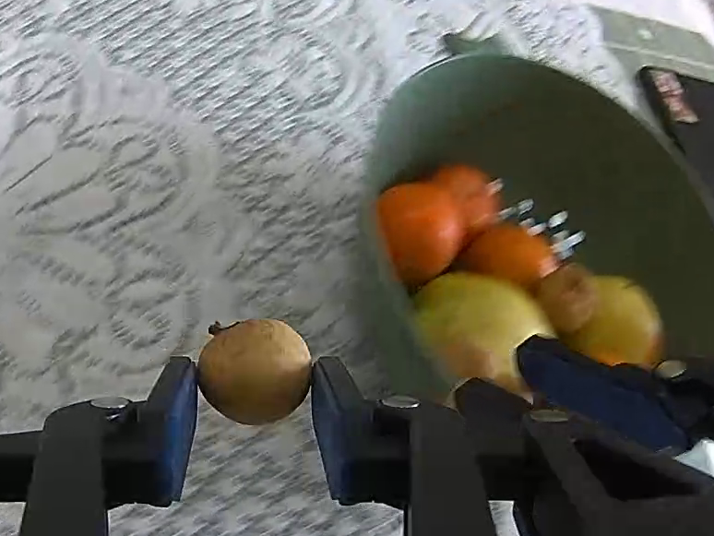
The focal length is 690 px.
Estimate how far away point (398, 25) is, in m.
0.437
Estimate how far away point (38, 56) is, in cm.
35.4
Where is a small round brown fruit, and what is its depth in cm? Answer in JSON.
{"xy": [256, 371], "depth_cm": 14.8}
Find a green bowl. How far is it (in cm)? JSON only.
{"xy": [564, 113], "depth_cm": 32.8}
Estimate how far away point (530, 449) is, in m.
0.091
